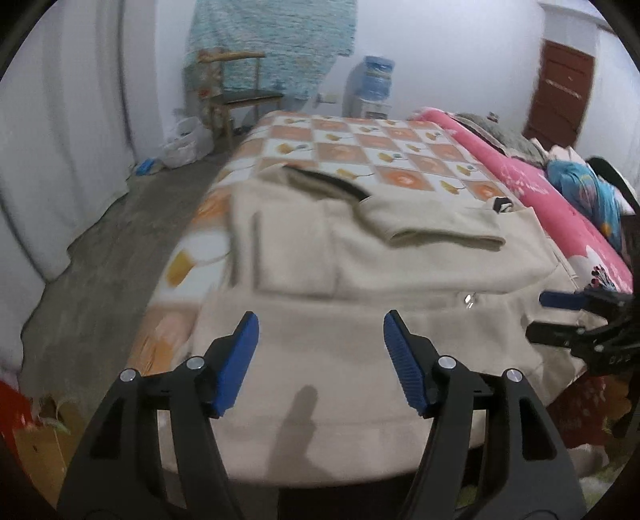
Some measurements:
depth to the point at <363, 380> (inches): 6
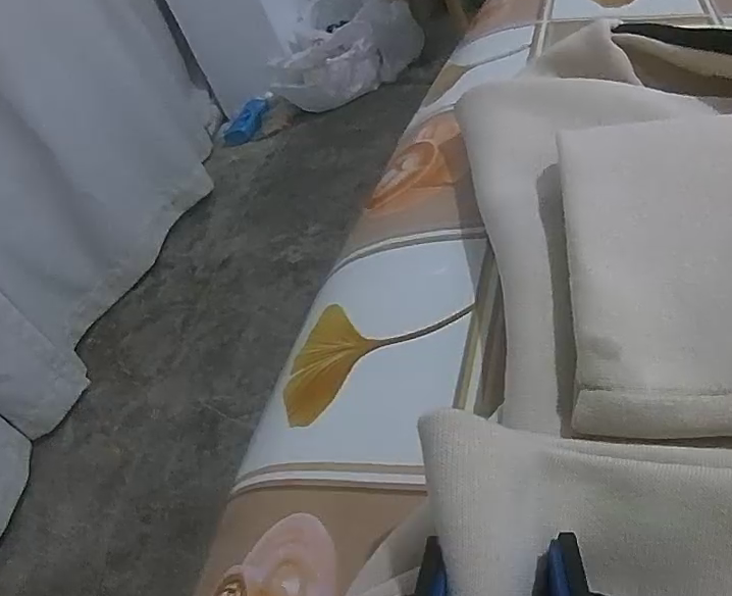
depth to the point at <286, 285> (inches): 44
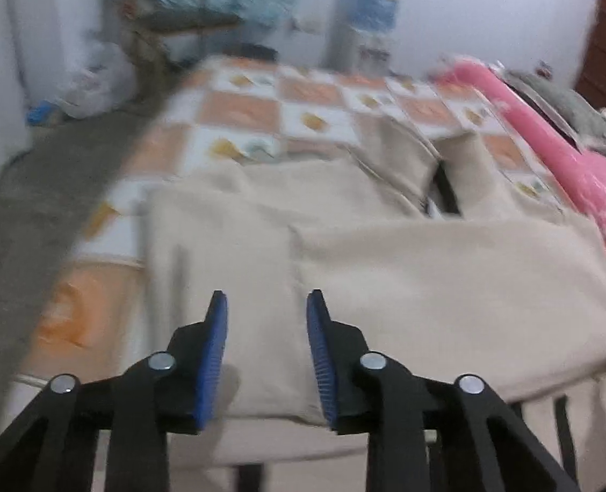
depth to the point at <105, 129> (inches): 44
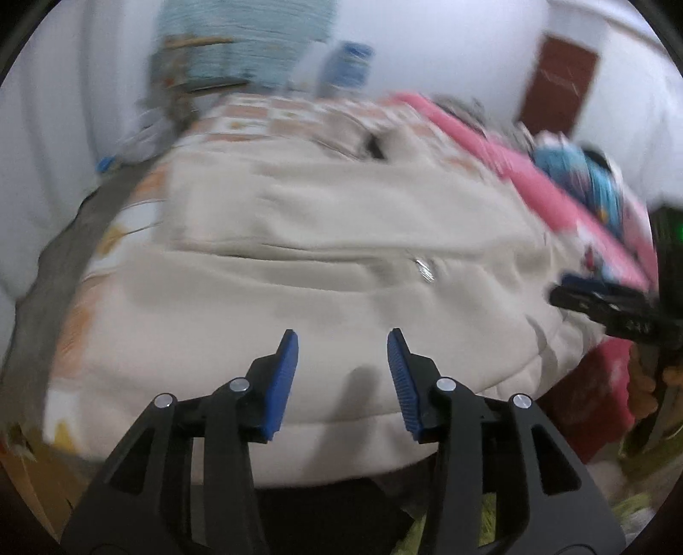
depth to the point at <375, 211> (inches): 10
